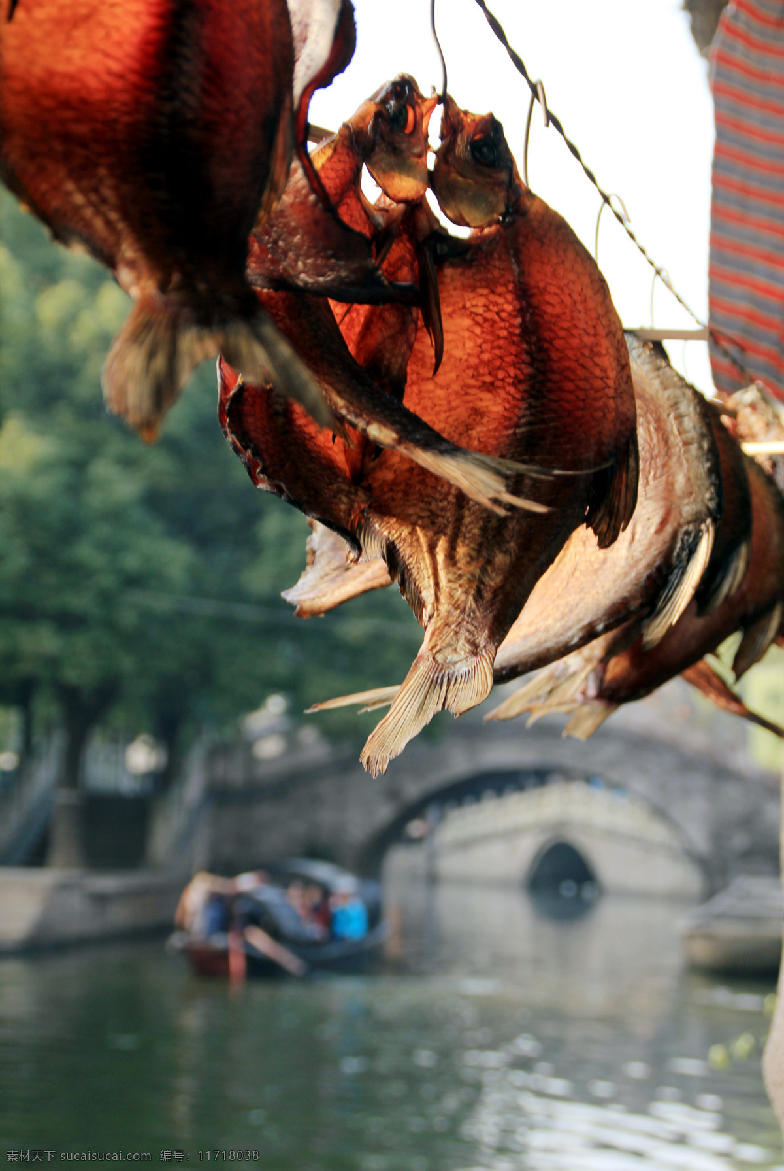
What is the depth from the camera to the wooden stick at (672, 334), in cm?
258.6
